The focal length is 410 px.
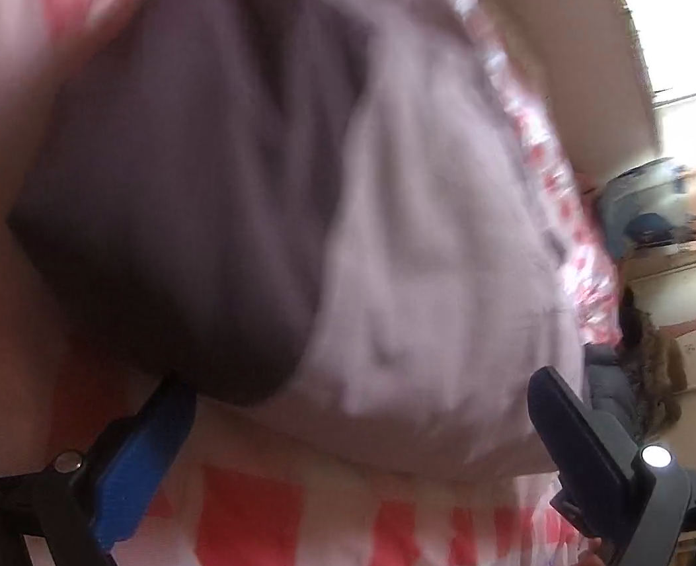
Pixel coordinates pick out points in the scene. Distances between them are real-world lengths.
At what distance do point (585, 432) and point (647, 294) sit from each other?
80.55 inches

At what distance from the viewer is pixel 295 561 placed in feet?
0.490

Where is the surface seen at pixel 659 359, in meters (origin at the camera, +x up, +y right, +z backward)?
(-0.299, 1.138, -1.165)

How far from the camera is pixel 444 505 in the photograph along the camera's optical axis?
248 millimetres

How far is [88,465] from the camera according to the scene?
0.064 m

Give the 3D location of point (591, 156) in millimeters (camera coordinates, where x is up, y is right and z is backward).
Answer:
(443, 867, -1221)

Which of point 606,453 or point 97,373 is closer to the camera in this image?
point 606,453

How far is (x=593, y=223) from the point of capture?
4.092 ft

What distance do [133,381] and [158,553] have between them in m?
0.061

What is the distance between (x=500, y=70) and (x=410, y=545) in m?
0.855

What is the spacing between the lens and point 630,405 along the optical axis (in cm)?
76.6

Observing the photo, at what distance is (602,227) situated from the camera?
4.128 feet

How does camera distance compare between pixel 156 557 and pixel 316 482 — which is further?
pixel 316 482

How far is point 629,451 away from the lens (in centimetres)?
6.8

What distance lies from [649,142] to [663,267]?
74.3 centimetres

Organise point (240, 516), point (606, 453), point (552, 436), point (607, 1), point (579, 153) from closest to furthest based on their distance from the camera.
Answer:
point (606, 453) → point (552, 436) → point (240, 516) → point (607, 1) → point (579, 153)

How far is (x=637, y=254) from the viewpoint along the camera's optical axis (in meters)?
1.466

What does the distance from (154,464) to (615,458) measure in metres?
0.104

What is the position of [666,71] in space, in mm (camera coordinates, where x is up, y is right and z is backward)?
(698, 1074, -922)

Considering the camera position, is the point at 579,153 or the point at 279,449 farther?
the point at 579,153

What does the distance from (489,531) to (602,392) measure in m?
0.641

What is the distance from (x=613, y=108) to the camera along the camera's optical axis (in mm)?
1043

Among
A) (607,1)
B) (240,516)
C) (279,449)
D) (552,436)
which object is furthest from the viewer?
(607,1)
